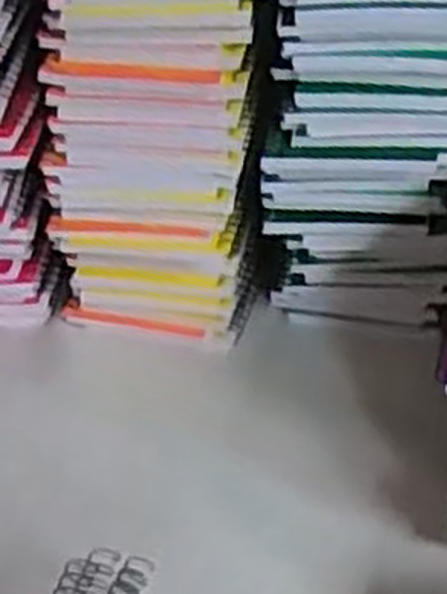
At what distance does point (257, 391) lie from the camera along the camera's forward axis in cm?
55.5

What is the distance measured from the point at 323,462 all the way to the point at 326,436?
1.6 centimetres

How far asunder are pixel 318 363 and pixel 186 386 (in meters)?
0.07

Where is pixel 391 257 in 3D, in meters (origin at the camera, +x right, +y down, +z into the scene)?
(0.083, -0.020, 0.547)

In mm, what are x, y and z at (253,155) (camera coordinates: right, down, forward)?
(14, -66, 519)

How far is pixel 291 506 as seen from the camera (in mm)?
503

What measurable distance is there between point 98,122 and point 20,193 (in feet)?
0.19

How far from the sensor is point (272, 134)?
20.46 inches

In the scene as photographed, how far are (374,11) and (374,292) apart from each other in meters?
0.16

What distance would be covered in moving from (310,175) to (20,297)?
173 millimetres

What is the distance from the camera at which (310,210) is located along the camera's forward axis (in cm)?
54.4

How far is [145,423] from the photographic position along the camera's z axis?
54.3 cm

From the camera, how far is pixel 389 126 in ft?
1.65

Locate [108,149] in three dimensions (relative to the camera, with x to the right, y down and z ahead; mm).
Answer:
(-53, -68, 524)

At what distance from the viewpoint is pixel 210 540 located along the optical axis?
493 millimetres

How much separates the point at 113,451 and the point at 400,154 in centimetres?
19.4

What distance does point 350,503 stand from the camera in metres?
0.50

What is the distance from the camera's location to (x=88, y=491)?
516mm
